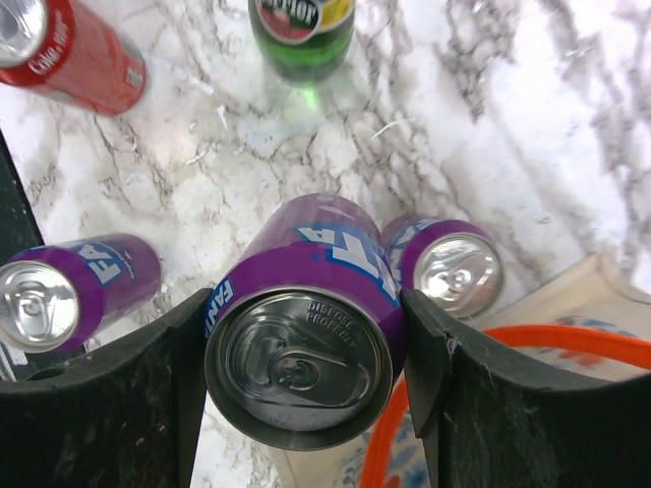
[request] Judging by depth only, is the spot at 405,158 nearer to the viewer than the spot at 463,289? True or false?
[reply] False.
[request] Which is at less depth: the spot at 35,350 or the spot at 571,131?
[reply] The spot at 35,350.
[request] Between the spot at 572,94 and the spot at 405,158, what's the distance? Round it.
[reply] 15 cm.
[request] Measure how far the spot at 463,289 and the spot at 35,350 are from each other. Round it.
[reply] 25 cm.
